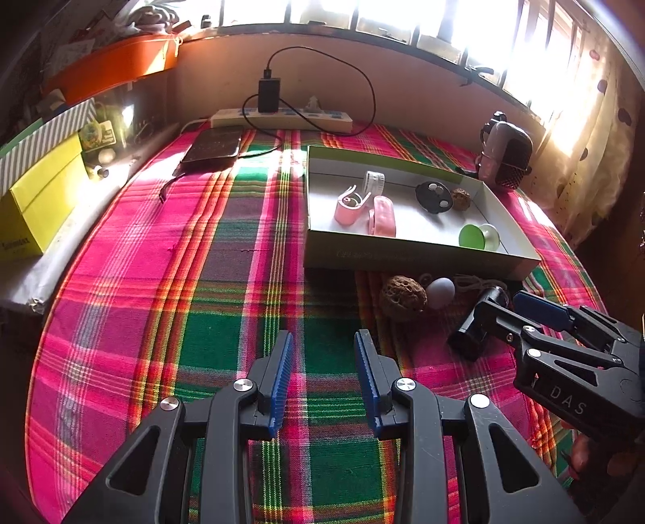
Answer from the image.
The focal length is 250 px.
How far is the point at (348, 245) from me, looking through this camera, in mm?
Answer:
Approx. 160 mm
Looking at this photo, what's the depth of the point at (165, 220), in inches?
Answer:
Approx. 7.7 in
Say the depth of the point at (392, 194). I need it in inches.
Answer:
Approx. 10.3 in
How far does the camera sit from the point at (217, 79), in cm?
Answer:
Approx. 36.7 cm
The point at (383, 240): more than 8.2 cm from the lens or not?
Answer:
Yes
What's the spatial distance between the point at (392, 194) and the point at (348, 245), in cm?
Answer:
Approx. 13.9 cm
